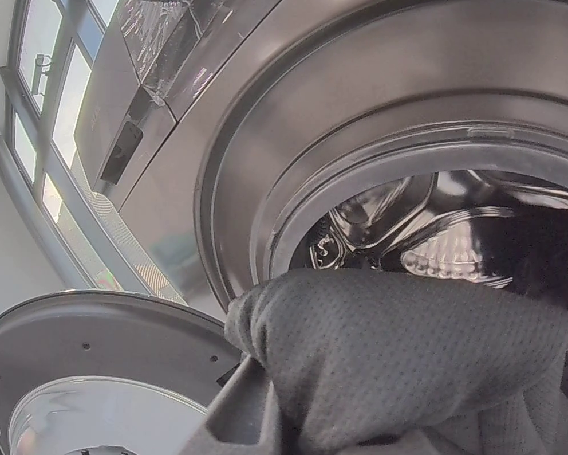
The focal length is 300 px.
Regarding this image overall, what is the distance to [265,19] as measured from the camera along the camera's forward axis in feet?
0.436

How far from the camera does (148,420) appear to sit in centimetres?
26.6

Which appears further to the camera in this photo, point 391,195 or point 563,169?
point 391,195

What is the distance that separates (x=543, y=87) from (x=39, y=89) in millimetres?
2861

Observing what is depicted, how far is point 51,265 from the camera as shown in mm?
3231

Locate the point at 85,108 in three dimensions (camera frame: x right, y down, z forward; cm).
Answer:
(-22.4, -12.4, 27.8)

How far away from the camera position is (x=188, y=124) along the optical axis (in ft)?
0.666

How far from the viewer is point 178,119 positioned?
205mm

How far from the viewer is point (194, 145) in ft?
0.700

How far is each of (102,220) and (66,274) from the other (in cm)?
155.5

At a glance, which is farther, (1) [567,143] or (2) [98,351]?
(2) [98,351]

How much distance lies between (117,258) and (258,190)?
9.037 ft

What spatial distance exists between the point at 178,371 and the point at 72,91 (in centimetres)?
215.5

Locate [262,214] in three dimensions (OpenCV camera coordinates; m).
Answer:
(-0.017, -0.010, 0.233)

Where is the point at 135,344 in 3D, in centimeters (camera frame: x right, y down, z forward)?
(-14.5, 11.8, 27.4)

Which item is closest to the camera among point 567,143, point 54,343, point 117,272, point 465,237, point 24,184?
point 567,143

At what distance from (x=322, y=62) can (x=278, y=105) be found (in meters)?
0.040

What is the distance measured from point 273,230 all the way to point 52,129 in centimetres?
281.3

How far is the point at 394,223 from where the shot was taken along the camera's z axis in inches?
19.96

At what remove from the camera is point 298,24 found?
5.03 inches

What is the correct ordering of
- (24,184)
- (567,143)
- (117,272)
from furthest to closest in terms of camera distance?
(24,184), (117,272), (567,143)

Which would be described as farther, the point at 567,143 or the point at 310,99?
the point at 310,99

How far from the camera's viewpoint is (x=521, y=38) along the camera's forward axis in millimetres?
90
